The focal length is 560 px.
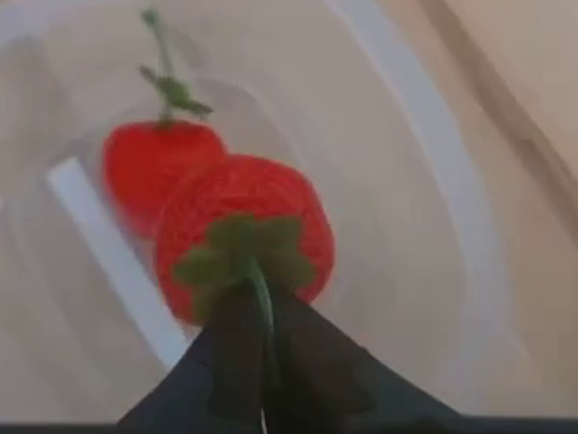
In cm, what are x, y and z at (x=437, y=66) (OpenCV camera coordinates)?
(5.6, -5.8, 22.3)

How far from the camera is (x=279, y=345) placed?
81 millimetres

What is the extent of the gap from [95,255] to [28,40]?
85 millimetres

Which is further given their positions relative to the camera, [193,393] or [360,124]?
[360,124]

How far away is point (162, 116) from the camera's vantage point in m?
0.202

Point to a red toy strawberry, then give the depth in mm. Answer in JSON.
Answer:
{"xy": [245, 250], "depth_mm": 112}

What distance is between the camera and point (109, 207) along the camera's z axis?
20.0 cm

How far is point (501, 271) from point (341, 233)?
0.063 metres

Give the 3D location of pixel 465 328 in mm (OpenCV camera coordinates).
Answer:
(64, 41, 220)

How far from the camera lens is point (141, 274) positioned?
7.96 inches

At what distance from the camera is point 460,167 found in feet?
0.734

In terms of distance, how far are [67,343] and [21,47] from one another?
11.3cm

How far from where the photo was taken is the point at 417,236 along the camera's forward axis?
0.717 ft

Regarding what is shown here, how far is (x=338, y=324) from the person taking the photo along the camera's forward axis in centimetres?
21.5

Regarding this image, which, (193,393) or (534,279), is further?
(534,279)

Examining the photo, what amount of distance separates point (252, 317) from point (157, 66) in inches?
5.61

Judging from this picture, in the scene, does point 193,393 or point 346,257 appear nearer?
point 193,393

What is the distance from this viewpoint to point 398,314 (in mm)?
220
